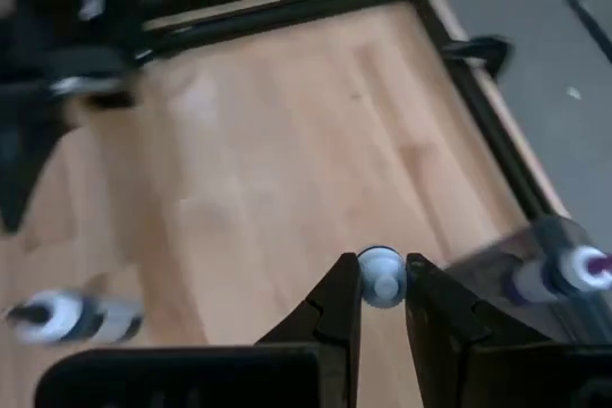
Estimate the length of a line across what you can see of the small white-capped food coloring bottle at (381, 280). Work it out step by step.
True size ≈ 1.7 cm
Edges: (381, 246), (381, 307)
Size in pixels = 307 - 246 = 61 px
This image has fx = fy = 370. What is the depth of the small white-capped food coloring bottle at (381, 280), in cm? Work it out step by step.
Depth = focal length * true size / size in pixels = 370 * 1.7 / 61 = 10.3 cm
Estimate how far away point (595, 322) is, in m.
0.319
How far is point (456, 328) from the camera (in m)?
0.063
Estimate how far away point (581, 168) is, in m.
1.362
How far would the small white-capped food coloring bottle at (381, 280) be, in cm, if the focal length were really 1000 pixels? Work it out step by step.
Depth = focal length * true size / size in pixels = 1000 * 1.7 / 61 = 27.9 cm
